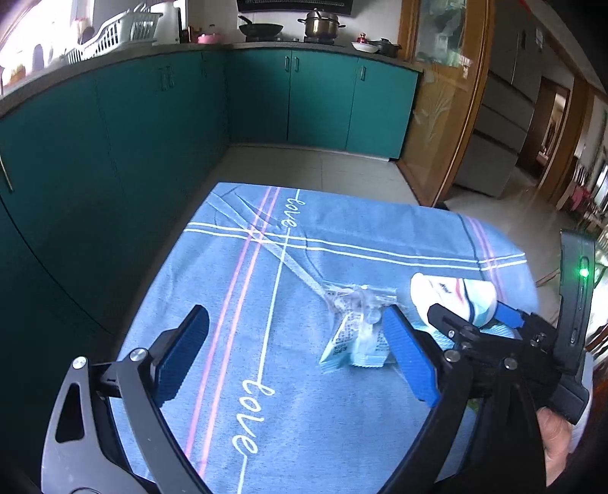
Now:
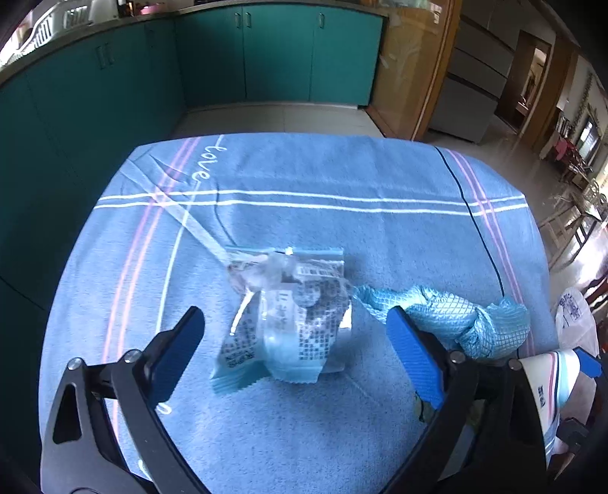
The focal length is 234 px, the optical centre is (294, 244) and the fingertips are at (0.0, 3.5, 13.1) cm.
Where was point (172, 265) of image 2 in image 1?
[277, 289]
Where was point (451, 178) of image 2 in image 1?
[467, 241]
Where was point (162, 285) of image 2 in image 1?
[269, 302]
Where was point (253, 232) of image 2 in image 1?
[336, 272]
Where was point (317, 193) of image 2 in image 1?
[376, 249]
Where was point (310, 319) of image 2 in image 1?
[374, 331]
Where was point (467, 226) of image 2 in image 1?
[476, 278]
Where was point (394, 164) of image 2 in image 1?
[427, 229]
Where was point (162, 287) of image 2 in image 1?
[269, 303]
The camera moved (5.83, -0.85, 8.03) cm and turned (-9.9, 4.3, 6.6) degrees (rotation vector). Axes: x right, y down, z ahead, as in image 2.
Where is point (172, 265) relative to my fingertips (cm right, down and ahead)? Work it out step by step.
Same point in image 1: (277, 289)
Lens distortion: too large to triangulate
Depth ≈ 15.9 cm
Right of the camera ≈ -9.2 cm
Down from the camera ≈ 1.6 cm
From the fingertips = (right, down, depth) − fingertips = (-9.2, 1.6, 15.9) − (0.0, 3.5, 13.1) = (-9.2, -1.9, 2.8) cm
Would the fingertips close on that exact spot? no
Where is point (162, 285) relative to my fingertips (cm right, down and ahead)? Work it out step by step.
Same point in image 1: (269, 302)
Lens distortion: too large to triangulate
Depth ≈ 14.9 cm
Right of the camera ≈ -9.6 cm
Down from the camera ≈ 3.0 cm
From the fingertips = (right, down, depth) − fingertips = (-9.6, 3.0, 14.9) − (0.0, 3.5, 13.1) = (-9.6, -0.5, 1.8) cm
Would the fingertips close on that exact spot? no
